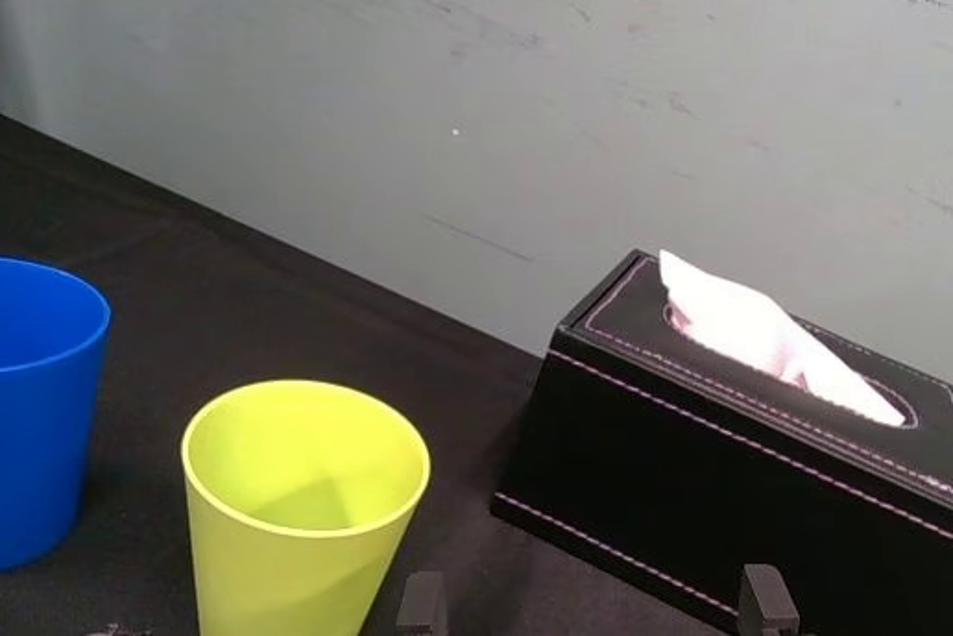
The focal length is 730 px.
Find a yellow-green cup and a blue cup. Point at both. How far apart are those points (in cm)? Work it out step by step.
Yellow-green cup: at (307, 472), depth: about 22.7 cm
Blue cup: at (28, 324), depth: about 23.5 cm
Difference across the image: about 10.5 cm
Depth difference = 23.5 - 22.7 = 0.8 cm
Total distance = sqrt(difference across the image^2 + depth difference^2) = sqrt(10.5^2 + 0.8^2) = 10.5 cm
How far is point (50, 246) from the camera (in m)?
0.39
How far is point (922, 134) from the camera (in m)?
0.55
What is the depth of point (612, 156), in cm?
63.9
